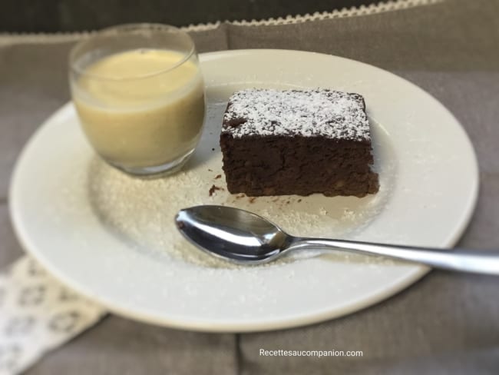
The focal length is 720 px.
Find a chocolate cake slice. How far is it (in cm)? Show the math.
Position in the image: (297, 144)
Opposite edges: (220, 136), (371, 150)
Span in pixels = sqrt((371 - 220)^2 + (150 - 136)^2) = 152 px
Actual span ≈ 7.6 cm
Distance = focal length * actual span / span in pixels = 720 * 7.6 / 152 = 36.0 cm
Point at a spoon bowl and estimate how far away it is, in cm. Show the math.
Position in the image: (232, 233)
Opposite edges: (175, 219), (287, 247)
Span in pixels = sqrt((287 - 175)^2 + (247 - 219)^2) = 115 px
Actual span ≈ 5.3 cm
Distance = focal length * actual span / span in pixels = 720 * 5.3 / 115 = 33.2 cm
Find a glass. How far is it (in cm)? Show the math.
Position in the image: (140, 96)
Opposite edges: (117, 27), (164, 173)
Span in pixels = sqrt((164 - 117)^2 + (173 - 27)^2) = 153 px
Actual span ≈ 7.7 cm
Distance = focal length * actual span / span in pixels = 720 * 7.7 / 153 = 36.2 cm
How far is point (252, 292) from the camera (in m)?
0.301
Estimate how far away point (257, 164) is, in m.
0.363
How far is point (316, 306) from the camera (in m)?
0.289
